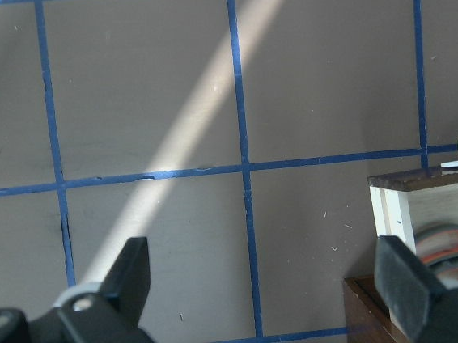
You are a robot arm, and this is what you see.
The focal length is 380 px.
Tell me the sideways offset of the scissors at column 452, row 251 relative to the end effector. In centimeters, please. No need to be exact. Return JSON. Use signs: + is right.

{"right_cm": 20}

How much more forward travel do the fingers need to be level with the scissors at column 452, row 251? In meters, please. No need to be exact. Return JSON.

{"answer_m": 0.21}

